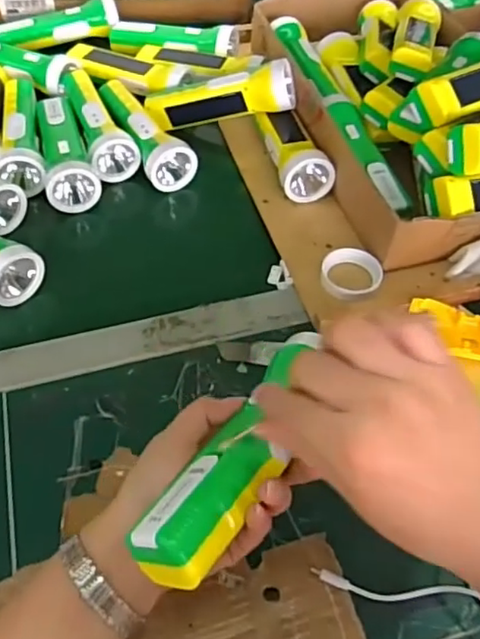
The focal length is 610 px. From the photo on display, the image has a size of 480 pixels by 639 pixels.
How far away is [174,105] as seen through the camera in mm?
677

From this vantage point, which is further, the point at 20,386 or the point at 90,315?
the point at 90,315

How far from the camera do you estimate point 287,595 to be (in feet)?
1.341

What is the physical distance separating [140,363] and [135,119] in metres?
0.289

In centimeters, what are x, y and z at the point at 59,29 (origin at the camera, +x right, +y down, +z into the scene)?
(-24.3, -39.1, 77.9)

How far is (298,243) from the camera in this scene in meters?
0.593

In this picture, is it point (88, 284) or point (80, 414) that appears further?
point (88, 284)

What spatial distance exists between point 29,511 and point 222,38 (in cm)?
59.1

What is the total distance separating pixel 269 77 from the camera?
622 millimetres

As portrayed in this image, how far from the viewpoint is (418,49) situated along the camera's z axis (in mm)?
620

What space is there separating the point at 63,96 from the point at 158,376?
385mm

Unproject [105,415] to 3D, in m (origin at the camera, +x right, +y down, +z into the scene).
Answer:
(-0.105, 0.073, 0.477)

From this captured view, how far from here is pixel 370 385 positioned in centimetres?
26.1

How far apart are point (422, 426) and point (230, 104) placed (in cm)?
50.9

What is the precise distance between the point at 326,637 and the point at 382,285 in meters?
0.289

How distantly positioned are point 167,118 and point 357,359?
0.500 m

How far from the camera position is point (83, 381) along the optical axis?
19.42 inches

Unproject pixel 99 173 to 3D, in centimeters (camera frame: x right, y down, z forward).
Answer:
(-14.7, -15.4, 62.3)

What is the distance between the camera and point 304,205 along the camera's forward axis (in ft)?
2.057

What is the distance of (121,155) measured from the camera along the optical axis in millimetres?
640

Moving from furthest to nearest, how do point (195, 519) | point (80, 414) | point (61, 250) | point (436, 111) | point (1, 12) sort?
point (1, 12) → point (61, 250) → point (436, 111) → point (80, 414) → point (195, 519)

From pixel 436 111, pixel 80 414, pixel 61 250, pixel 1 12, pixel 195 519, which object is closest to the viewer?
pixel 195 519

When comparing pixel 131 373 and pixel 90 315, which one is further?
pixel 90 315
